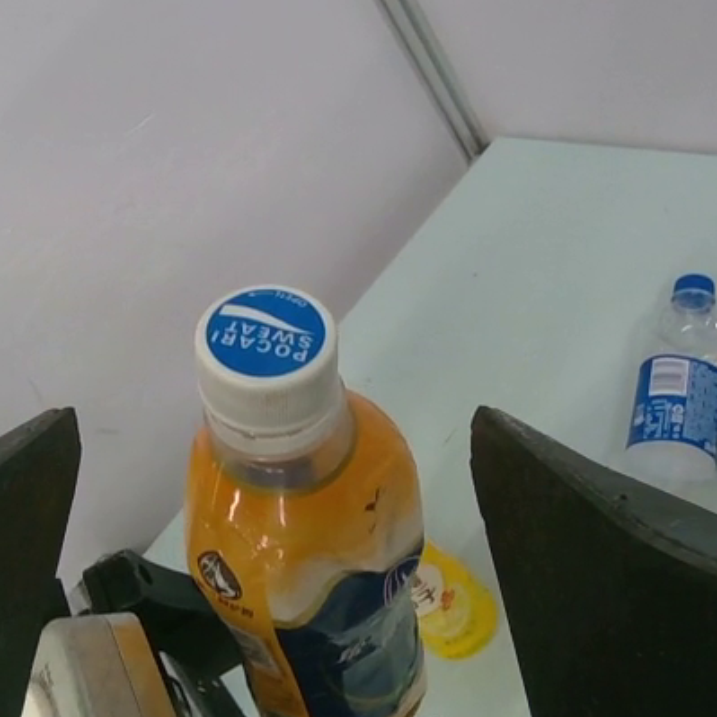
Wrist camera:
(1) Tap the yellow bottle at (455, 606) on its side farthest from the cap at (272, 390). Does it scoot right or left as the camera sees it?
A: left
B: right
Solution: A
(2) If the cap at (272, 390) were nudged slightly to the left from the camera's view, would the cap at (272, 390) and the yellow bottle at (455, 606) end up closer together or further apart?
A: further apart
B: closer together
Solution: A
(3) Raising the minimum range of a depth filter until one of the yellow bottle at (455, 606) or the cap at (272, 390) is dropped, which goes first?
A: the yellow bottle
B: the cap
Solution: B
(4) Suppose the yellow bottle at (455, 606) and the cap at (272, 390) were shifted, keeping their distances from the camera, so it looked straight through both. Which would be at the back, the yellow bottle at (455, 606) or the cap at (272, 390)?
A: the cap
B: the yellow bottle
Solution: B
